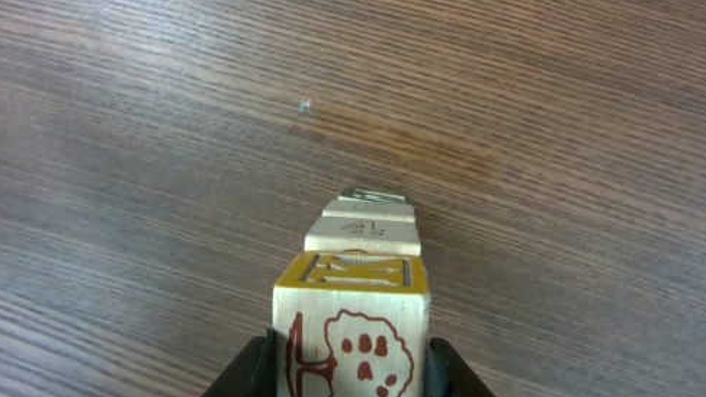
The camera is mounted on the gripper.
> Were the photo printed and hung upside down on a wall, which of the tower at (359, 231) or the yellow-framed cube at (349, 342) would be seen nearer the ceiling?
The yellow-framed cube.
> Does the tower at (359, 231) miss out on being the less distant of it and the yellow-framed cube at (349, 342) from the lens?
Yes.
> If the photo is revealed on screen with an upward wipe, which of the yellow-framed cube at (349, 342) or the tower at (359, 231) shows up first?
The yellow-framed cube.
